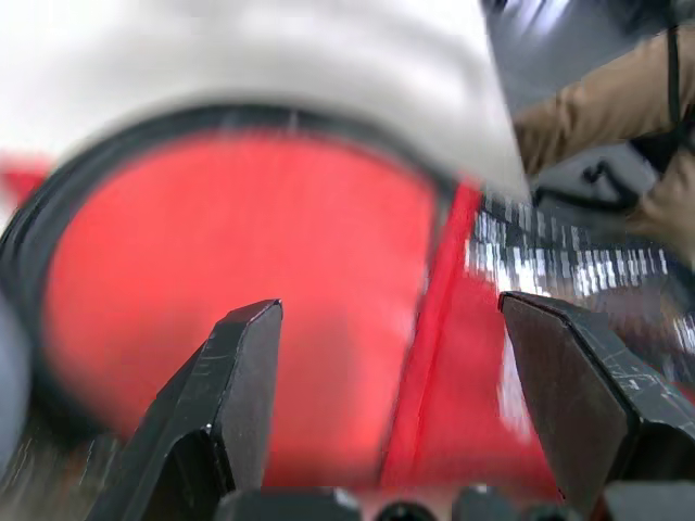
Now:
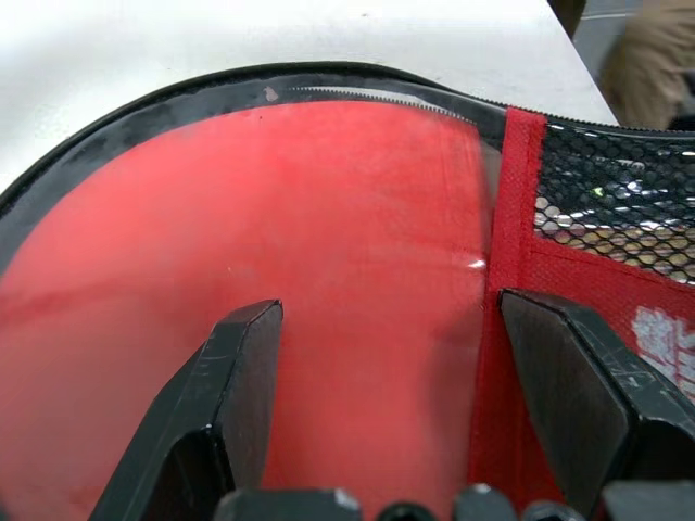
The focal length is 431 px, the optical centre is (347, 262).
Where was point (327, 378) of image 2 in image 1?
[297, 336]
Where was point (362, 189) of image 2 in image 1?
[335, 219]
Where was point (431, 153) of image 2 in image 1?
[385, 204]
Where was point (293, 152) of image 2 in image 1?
[291, 183]
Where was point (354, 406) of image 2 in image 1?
[311, 355]
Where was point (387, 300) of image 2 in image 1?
[341, 294]
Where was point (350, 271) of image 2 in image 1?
[320, 272]
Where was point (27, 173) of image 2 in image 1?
[91, 156]
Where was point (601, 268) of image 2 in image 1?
[475, 297]
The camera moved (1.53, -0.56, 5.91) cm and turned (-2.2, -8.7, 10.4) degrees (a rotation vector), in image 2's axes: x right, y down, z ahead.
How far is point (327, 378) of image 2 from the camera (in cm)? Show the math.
Same point in image 1: (297, 336)
Lens distortion: small
Corrected for the turn = (297, 336) rotated by (2.2, 8.7, -10.4) degrees = (375, 321)
Shift in y = 321 - 378 = -57 px
Pixels from centre = 321 - 262 = 59 px
Depth = (focal length * move down - pixels from centre * move ahead) / shift = (431 * (-0.56) - 59 * 5.91) / (-57) = (-241.36 - 348.69) / (-57) = -590.05 / (-57) = 10.4 cm
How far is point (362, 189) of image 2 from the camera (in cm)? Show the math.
Same point in image 1: (335, 219)
Lens distortion: small
Corrected for the turn = (335, 219) rotated by (2.2, 8.7, -10.4) degrees = (391, 199)
Shift in x = 391 - 362 = 29 px
Pixels from centre = 391 - 347 = 44 px
Depth = (focal length * move right - pixels from centre * move ahead) / shift = (431 * 1.53 - 44 * 5.91) / 29 = (659.43 - 260.04) / 29 = 399.39 / 29 = 13.8 cm
